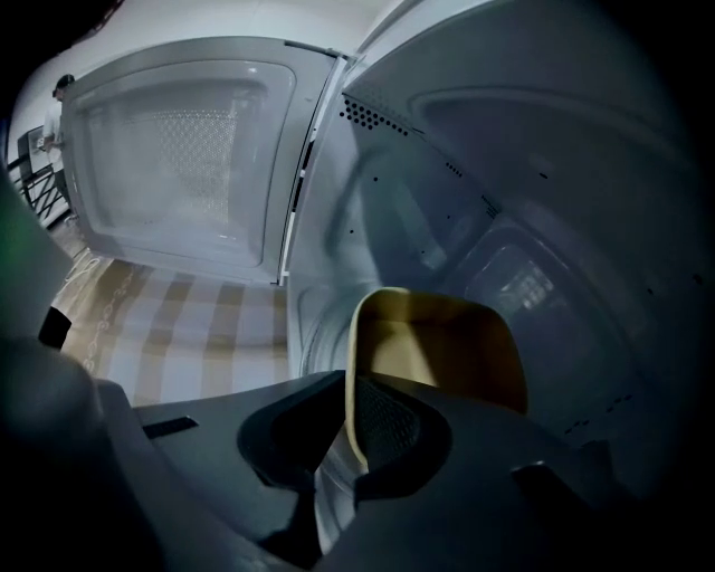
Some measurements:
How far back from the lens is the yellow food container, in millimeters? About 141 millimeters from the camera.
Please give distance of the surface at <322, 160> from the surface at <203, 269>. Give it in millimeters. 185 millimeters
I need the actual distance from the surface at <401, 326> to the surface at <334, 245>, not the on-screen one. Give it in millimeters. Close to 111 millimeters.
